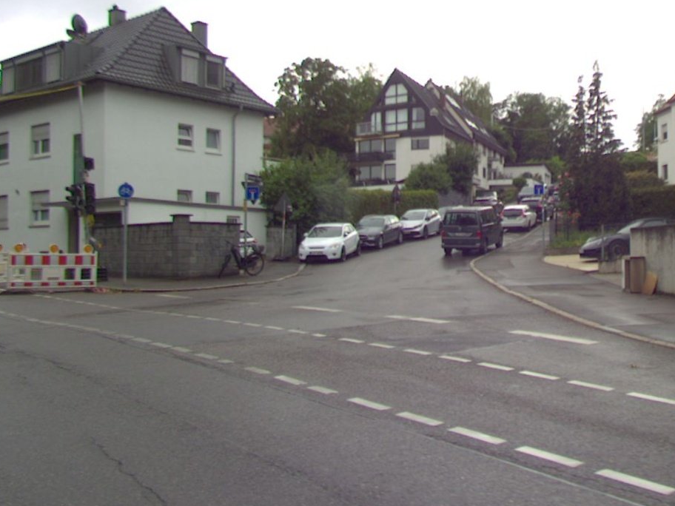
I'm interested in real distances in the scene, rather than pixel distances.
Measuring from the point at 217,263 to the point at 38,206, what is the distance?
15.2 m

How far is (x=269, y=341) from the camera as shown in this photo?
1074cm

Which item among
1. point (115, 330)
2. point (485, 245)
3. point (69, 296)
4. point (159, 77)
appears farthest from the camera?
point (159, 77)

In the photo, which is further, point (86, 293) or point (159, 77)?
point (159, 77)

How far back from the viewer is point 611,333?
9.97 metres

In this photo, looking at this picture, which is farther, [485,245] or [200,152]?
[200,152]

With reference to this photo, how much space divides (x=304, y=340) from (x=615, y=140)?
27.7 m

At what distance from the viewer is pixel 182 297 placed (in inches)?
786

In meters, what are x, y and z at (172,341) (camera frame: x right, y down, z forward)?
(-2.25, 1.20, 11.09)

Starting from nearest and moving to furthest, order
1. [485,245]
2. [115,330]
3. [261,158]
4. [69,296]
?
[115,330] < [69,296] < [485,245] < [261,158]

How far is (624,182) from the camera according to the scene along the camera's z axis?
111ft

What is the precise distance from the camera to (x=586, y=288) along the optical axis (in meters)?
18.3

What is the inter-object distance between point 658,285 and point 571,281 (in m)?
4.68

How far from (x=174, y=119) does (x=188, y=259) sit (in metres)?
12.4

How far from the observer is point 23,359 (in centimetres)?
999

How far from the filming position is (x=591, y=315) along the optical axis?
12.0 m

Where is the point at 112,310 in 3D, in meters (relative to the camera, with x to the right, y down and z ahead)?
(-4.84, 1.22, 17.60)

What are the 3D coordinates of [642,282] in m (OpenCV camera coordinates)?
(6.95, 0.68, 15.99)

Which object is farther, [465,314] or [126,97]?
[126,97]

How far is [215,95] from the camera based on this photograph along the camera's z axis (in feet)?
117

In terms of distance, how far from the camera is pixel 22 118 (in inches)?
1465

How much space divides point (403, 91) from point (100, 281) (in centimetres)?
5415

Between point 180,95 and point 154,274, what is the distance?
11796 millimetres
